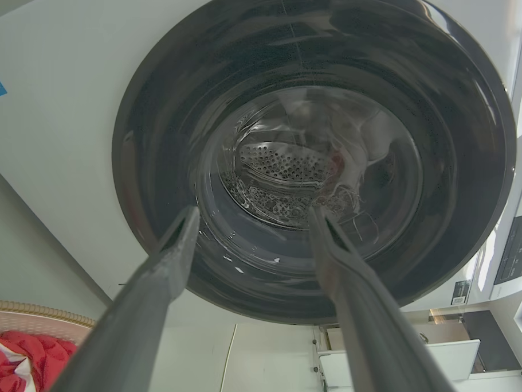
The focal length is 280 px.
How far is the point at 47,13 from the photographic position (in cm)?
29.8

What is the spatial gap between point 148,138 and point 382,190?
1.043 ft

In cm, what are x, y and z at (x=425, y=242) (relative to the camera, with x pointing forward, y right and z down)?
(39.0, 22.8, 6.5)

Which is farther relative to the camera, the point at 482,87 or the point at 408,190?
the point at 408,190

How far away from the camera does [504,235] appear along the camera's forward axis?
15.74 inches

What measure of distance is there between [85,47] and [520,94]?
475 mm

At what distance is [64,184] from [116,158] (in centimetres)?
14.3

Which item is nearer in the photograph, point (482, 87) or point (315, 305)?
point (482, 87)

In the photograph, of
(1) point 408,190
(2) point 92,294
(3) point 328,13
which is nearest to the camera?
(3) point 328,13

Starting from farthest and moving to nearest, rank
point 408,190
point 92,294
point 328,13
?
point 92,294
point 408,190
point 328,13

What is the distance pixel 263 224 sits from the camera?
47.3cm

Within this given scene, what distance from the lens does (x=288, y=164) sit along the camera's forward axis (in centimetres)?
40.8

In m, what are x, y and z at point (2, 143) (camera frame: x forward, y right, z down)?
(0.404, -0.396, -0.081)

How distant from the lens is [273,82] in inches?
12.04

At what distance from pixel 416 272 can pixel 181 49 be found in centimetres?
42.6

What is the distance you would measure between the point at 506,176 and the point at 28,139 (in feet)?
2.034

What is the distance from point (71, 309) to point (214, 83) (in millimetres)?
544

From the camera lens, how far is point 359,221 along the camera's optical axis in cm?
43.4

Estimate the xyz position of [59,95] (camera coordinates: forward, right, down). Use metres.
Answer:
(0.347, -0.258, -0.129)

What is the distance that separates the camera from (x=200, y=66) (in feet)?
0.950

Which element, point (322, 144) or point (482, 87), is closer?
point (482, 87)

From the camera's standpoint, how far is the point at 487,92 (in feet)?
0.899

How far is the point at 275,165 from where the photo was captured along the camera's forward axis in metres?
0.412
